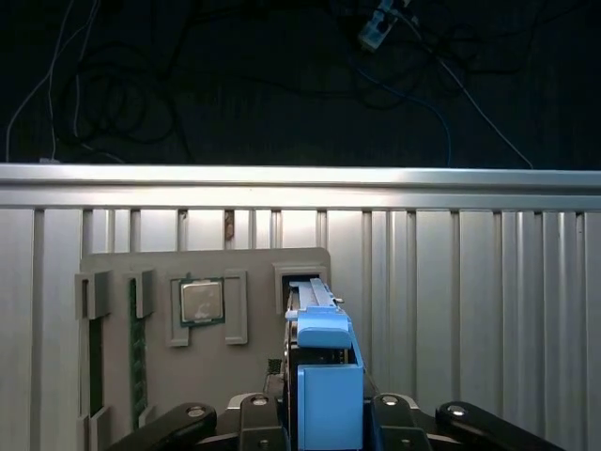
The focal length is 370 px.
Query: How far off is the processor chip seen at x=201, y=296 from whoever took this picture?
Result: approx. 299 millimeters
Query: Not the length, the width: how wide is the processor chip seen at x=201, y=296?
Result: approx. 33 millimeters
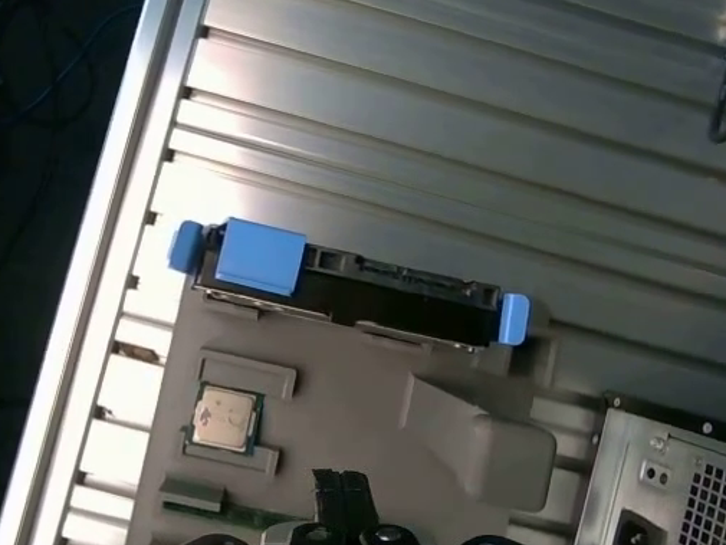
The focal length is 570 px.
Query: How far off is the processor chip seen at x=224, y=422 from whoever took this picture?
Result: approx. 322 millimeters
